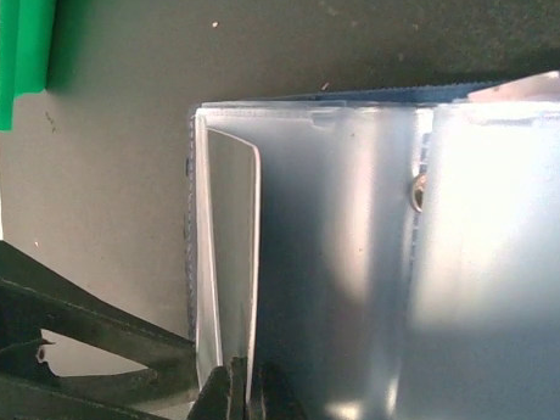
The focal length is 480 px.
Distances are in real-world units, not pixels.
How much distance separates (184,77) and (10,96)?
176mm

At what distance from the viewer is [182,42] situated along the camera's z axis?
0.14 metres

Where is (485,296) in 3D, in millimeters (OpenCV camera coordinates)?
(28, 12, 68)

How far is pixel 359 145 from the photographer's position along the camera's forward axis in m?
0.09

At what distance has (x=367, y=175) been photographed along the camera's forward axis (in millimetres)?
87

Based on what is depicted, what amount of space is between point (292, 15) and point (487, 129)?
51mm

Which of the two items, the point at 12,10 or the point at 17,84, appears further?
the point at 17,84

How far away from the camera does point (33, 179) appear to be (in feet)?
1.20

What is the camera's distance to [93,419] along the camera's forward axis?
0.10 meters

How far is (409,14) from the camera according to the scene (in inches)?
3.09

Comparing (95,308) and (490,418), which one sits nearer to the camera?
(490,418)

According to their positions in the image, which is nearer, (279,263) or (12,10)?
(279,263)

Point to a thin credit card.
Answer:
(233, 246)

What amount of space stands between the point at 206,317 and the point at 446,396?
0.07 m

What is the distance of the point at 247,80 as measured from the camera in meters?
0.12

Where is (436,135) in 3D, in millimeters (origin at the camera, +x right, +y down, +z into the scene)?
(24, -11, 76)

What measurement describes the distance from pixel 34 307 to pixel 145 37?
3.82 inches

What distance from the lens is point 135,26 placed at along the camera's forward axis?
16.9 cm
